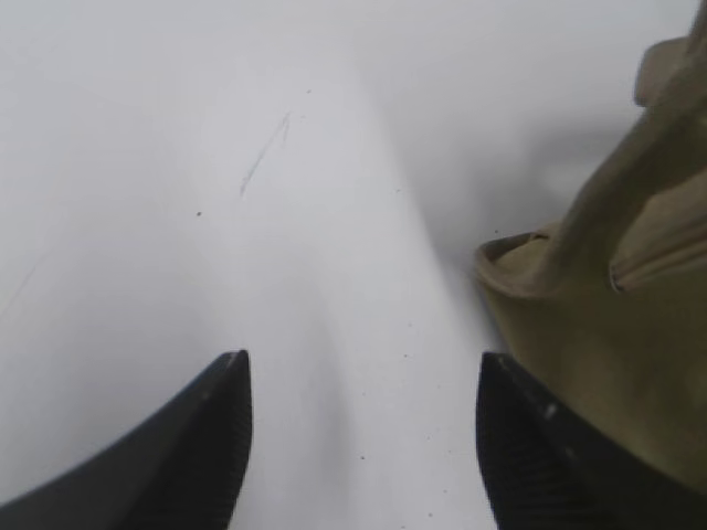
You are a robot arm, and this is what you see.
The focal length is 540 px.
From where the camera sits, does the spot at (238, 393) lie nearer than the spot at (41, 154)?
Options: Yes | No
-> Yes
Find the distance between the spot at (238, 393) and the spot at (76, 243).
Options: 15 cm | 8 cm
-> 15 cm
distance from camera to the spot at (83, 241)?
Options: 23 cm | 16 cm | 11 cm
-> 23 cm
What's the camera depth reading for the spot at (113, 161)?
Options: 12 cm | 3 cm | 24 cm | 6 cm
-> 24 cm
